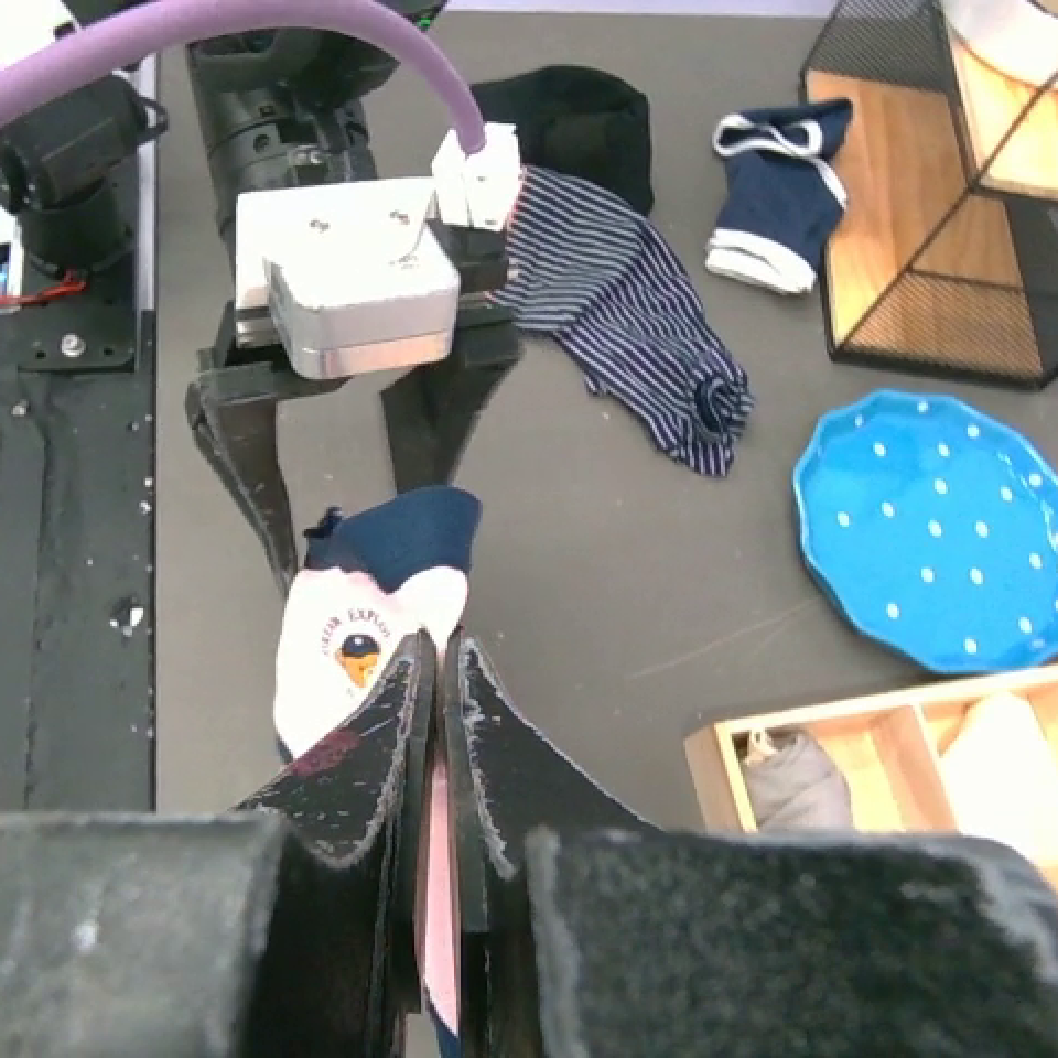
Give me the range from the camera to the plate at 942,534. ~0.550 m
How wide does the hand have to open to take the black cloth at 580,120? ~0.075 m
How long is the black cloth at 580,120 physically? ~0.132 m
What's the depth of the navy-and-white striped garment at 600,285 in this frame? ~0.584 m
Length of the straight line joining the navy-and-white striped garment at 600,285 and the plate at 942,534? ~0.275 m
